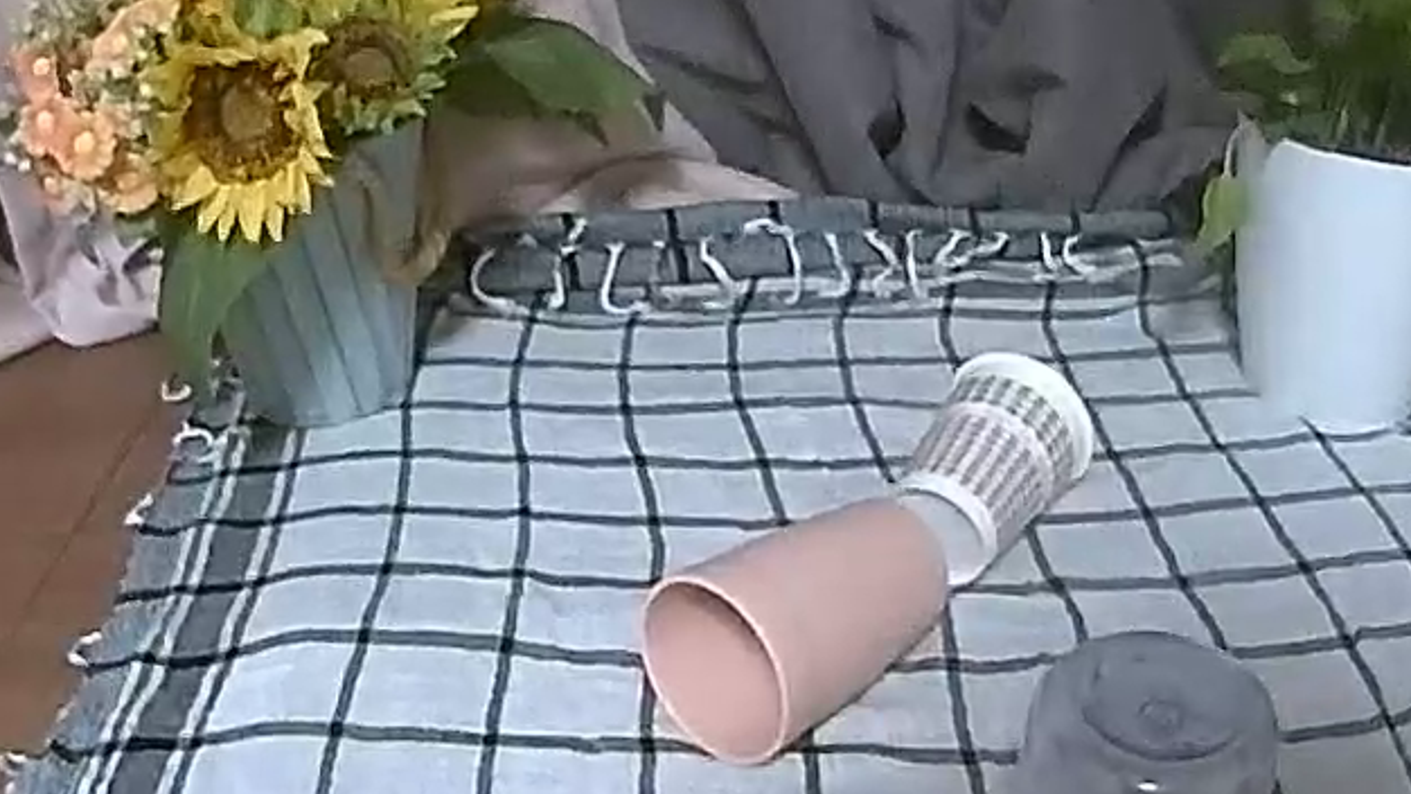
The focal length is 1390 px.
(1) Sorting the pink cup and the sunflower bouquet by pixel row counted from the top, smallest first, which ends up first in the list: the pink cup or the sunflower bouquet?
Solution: the sunflower bouquet
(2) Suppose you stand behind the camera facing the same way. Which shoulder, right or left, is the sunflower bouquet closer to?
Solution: left
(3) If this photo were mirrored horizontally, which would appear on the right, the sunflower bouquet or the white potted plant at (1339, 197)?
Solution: the sunflower bouquet
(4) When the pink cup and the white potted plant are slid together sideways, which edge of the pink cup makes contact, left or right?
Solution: right
